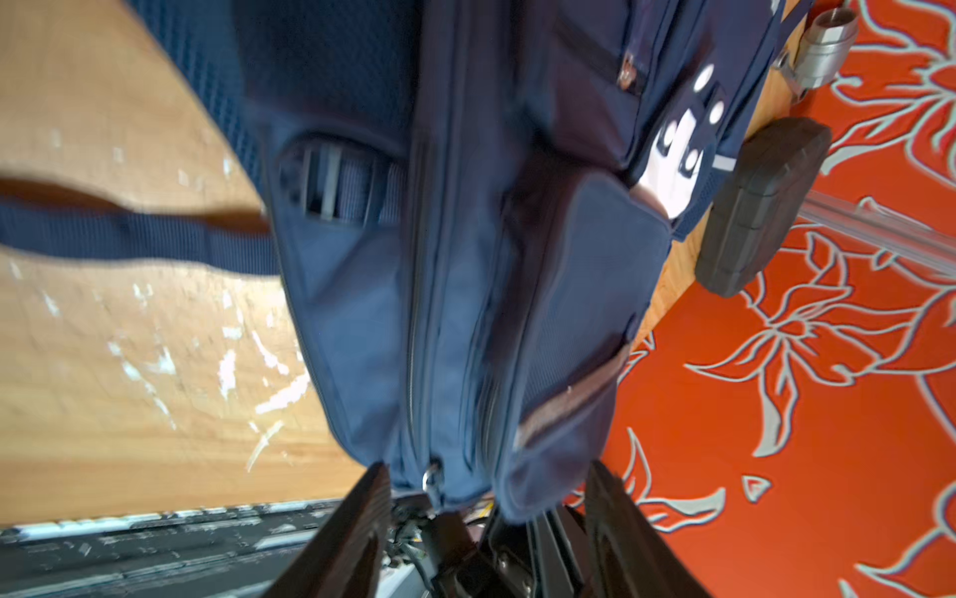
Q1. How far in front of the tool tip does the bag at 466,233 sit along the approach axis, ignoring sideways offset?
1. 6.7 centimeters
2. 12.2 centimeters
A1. 1

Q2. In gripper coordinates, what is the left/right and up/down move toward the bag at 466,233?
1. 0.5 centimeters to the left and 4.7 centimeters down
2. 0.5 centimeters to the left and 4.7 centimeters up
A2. 2

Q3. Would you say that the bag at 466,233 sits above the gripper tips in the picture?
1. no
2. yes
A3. 2

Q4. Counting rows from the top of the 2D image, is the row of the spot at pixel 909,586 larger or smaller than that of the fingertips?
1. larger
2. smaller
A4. 1

